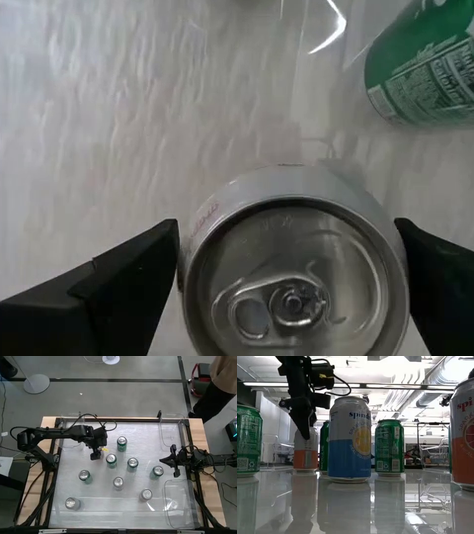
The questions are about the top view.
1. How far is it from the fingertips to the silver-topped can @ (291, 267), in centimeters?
1.6 cm from the fingertips.
